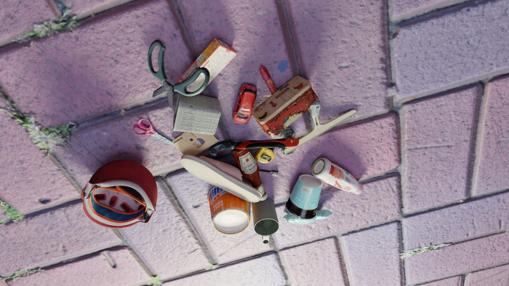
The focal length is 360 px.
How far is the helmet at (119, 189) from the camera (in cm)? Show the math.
Opposite edges: (81, 193), (157, 193)
Actual span across the view ≈ 22.8 cm
Span in the image = 157 - 81 = 76 px
Distance = focal length × actual span / span in the image = 360 × 22.8 / 76 = 108.0 cm
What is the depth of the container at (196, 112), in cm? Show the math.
Opposite edges: (174, 114), (221, 114)
Actual span across the view ≈ 12.6 cm
Span in the image = 221 - 174 = 47 px
Distance = focal length × actual span / span in the image = 360 × 12.6 / 47 = 96.5 cm
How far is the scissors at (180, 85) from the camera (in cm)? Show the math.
Opposite edges: (148, 49), (207, 85)
Actual span across the view ≈ 17.0 cm
Span in the image = √((207 - 148)² + (85 - 49)²) = 69 px
Distance = focal length × actual span / span in the image = 360 × 17.0 / 69 = 88.7 cm
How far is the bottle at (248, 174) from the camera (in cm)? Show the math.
Opposite edges: (239, 149), (264, 199)
Actual span across the view ≈ 17.2 cm
Span in the image = √((264 - 239)² + (199 - 149)²) = 56 px
Distance = focal length × actual span / span in the image = 360 × 17.2 / 56 = 110.6 cm
